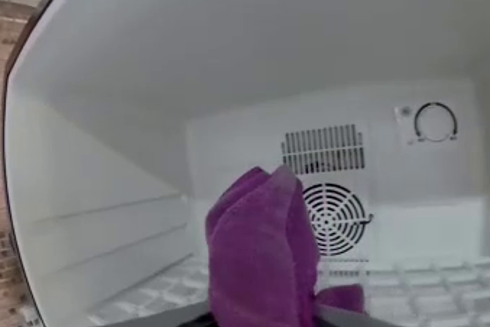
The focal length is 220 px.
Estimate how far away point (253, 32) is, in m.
0.108
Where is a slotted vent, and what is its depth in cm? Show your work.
Position in the image: (333, 148)
Opposite edges: (282, 153), (362, 146)
Apparent span = sqrt((362 - 282)^2 + (153 - 146)^2) = 80 px
True span: about 8.5 cm
Depth = focal length * true span / apparent span = 220 * 8.5 / 80 = 23.4 cm
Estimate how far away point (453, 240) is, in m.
0.181
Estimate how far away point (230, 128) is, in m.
0.252
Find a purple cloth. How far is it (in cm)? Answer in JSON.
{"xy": [259, 230], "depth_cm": 9.4}
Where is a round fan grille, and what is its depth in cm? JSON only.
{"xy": [338, 220], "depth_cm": 21.8}
